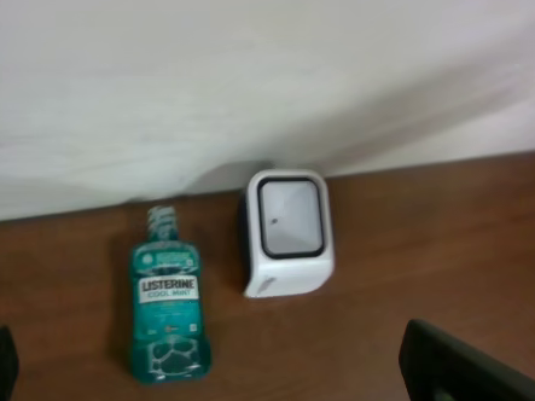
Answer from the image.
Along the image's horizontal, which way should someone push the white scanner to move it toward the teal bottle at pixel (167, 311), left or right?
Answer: left
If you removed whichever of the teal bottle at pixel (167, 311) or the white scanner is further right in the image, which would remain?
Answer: the teal bottle
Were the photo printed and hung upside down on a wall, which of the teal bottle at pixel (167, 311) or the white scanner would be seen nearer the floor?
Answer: the white scanner
